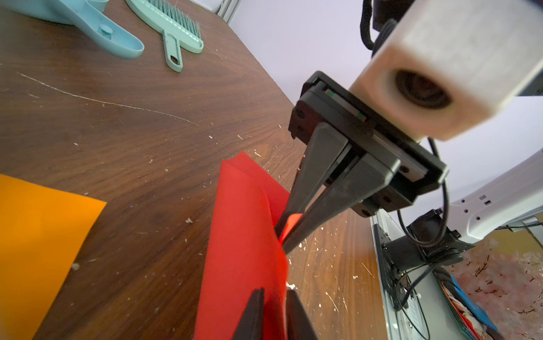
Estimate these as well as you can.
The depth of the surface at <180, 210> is 17 cm.
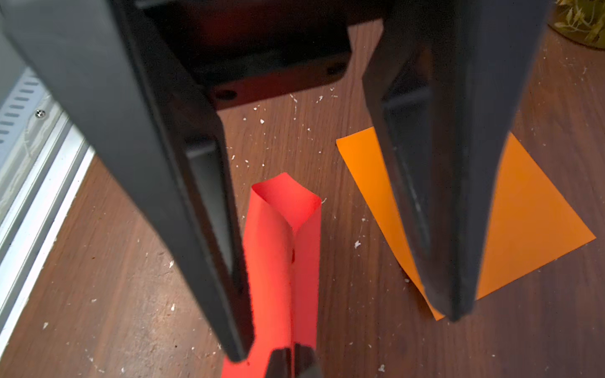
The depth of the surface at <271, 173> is 30 cm.
